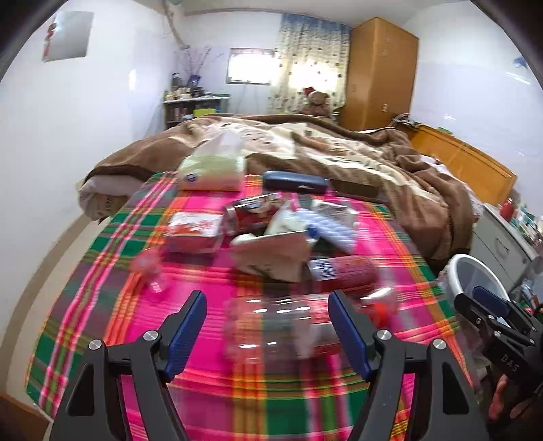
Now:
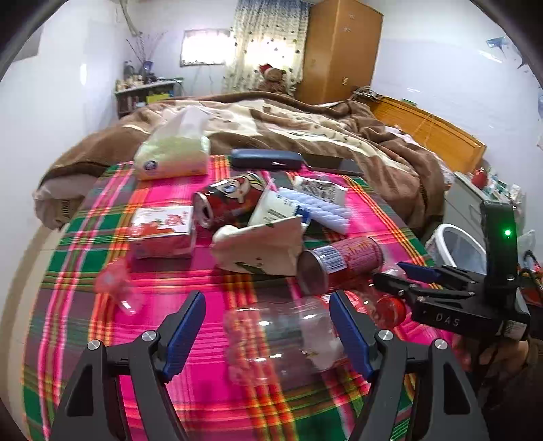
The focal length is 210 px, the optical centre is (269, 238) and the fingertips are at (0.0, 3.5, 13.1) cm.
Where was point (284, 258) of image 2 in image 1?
[290, 266]
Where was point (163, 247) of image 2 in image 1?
[191, 245]
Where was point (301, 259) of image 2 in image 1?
[305, 268]
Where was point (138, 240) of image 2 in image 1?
[172, 236]
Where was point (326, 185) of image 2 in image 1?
[341, 209]
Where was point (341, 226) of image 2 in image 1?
[348, 246]
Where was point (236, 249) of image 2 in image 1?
[249, 253]
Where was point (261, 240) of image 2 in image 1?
[270, 249]
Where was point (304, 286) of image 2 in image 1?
[305, 292]
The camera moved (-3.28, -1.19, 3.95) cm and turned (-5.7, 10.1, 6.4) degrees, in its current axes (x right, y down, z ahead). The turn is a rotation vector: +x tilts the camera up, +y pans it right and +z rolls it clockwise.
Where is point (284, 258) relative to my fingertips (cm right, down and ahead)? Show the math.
In image 1: (290, 266)
Lens distortion: small
Corrected for the turn = (290, 266) rotated by (5.7, -10.1, -6.4) degrees = (255, 244)
Shift in x = 255 - 284 = -29 px
Pixels from centre = 255 - 269 = -14 px
Depth = (focal length * move right - pixels from centre * move ahead) / shift = (210 * (-3.28) - (-14) * 3.95) / (-29) = (-688.8 - (-55.3)) / (-29) = -633.5 / (-29) = 21.8 cm
Right of the camera = (x - centre x) * depth / focal length = (284 - 269) * 21.8 / 210 = 1.6 cm
Down from the camera = (y - centre y) * depth / focal length = (258 - 238) * 21.8 / 210 = 2.1 cm
Offset = (right, down, depth) - fingertips = (1.6, 2.1, 21.8) - (0.0, 3.5, 13.1) = (1.6, -1.4, 8.7) cm
Is that point where the fingertips would close? no
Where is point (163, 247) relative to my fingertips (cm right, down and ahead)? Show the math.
In image 1: (191, 245)
Lens distortion: too large to triangulate
Depth by eye ~ 19.7 cm
Right of the camera ~ -10.9 cm
Down from the camera ~ 0.9 cm
Offset = (right, down, depth) - fingertips = (-10.9, 0.9, 19.7) - (0.0, 3.5, 13.1) = (-10.9, -2.6, 6.6) cm
Is that point where the fingertips would close? no
